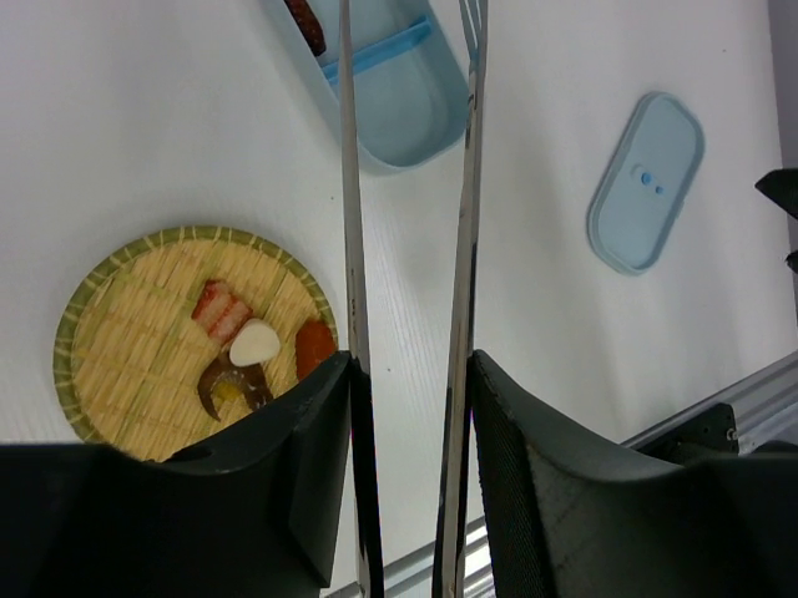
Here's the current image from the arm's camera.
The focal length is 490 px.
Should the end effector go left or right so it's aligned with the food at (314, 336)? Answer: Left.
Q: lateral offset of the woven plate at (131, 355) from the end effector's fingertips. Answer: Left by 182 millimeters.
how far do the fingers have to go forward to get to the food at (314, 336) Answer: About 123 millimeters.
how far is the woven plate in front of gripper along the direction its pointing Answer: About 94 millimeters.
